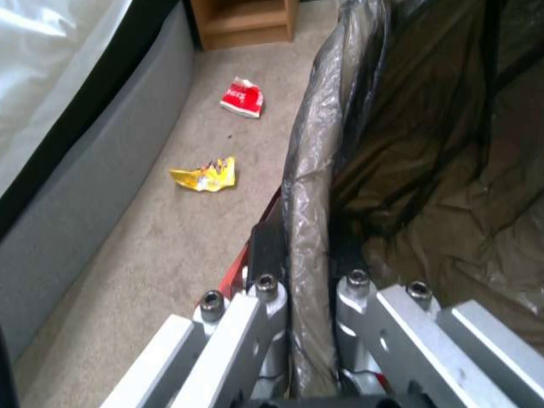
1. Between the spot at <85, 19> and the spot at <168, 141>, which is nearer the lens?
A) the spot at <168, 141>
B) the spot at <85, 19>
B) the spot at <85, 19>
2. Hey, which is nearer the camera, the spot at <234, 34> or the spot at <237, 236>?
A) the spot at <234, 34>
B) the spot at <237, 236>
B) the spot at <237, 236>
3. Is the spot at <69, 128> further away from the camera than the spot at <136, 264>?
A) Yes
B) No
B) No
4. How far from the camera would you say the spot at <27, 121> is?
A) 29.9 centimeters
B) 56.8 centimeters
B) 56.8 centimeters
